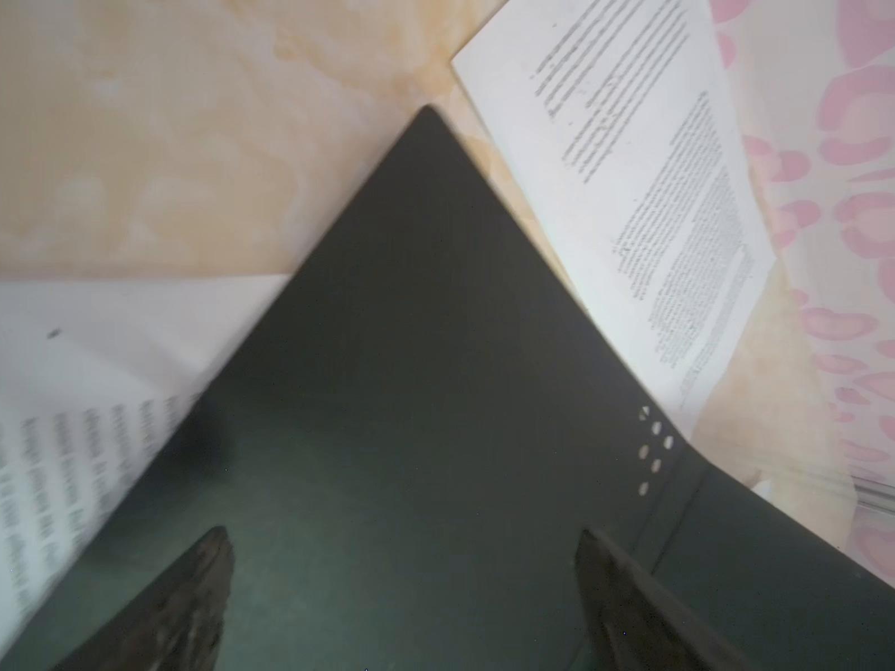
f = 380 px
**Question:** What three-part shift, in the hand's frame, reaches the paper seen at (594, 82)? Write numbers in words.
**Answer:** right by four inches; up by four inches; forward by seven inches

